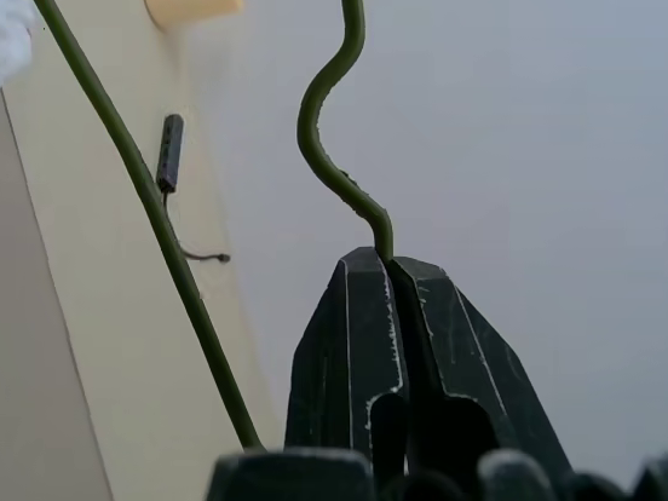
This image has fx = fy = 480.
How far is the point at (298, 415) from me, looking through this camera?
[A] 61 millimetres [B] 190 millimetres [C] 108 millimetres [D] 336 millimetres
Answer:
[A]
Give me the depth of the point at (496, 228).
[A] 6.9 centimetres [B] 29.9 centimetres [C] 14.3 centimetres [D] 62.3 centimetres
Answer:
[D]
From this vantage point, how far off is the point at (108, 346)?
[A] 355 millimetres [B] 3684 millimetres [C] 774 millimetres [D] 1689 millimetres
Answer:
[A]
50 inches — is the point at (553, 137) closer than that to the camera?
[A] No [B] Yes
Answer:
[B]
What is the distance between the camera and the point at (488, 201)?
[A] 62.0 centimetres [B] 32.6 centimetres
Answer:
[A]
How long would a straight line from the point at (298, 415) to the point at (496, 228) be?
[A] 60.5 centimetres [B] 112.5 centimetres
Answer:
[A]
